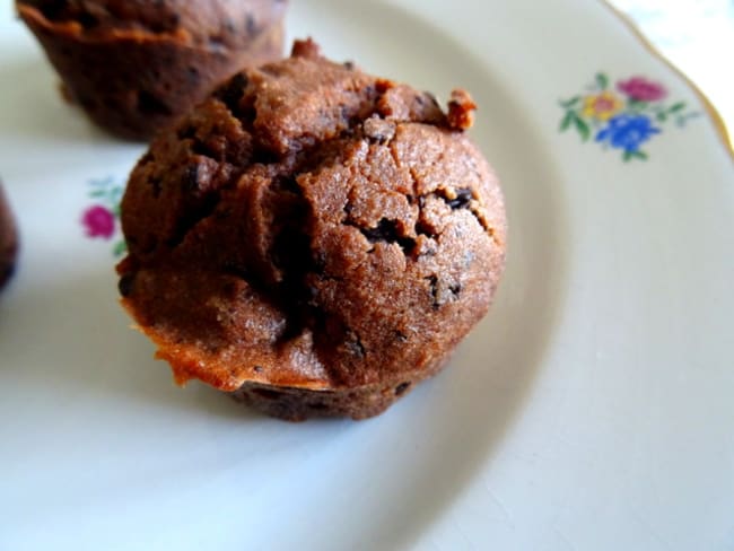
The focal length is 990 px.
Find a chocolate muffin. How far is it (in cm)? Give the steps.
Position in the image: (314, 238)
Edges: (121, 286), (500, 194)
Size in pixels = √((500 − 121)² + (286 − 194)²) = 390 px
Real size ≈ 6.8 cm
Distance = focal length × real size ÷ size in pixels = 990 × 6.8 ÷ 390 = 17.3 cm
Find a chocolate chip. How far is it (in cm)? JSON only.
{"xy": [389, 235], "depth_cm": 16.8}
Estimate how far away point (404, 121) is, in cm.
17.8
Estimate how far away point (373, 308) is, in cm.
16.8
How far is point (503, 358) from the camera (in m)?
0.195
